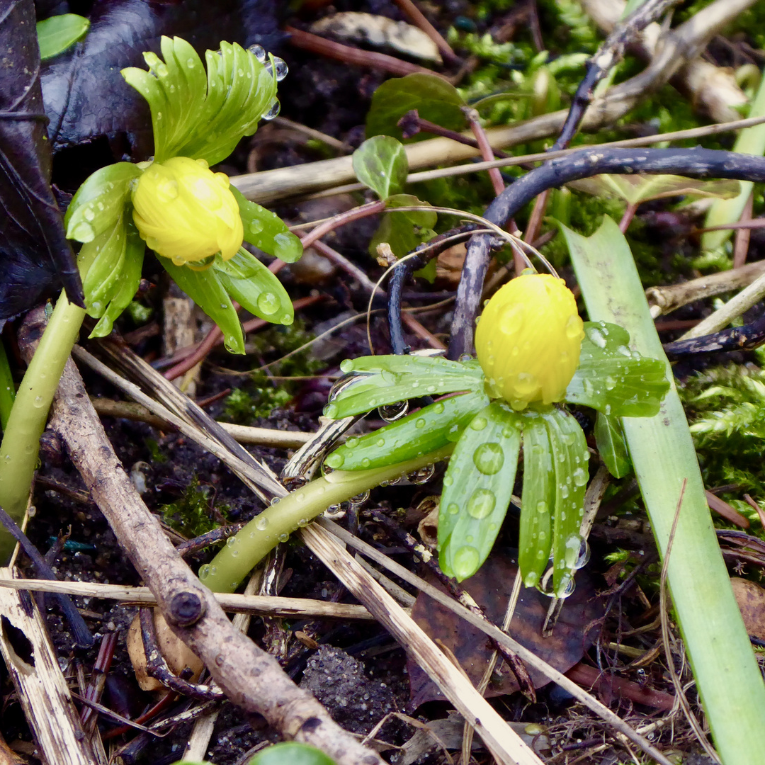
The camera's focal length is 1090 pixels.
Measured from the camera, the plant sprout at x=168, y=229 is eleven centimetres away.
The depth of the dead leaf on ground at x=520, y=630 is twelve centimetres.
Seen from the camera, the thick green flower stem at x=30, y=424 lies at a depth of twelve centimetres.
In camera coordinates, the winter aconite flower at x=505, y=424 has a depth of eleven centimetres.
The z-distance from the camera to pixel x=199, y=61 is eleven centimetres.
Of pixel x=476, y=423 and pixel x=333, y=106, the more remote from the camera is pixel x=333, y=106.
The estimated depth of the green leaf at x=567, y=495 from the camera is eleven centimetres.
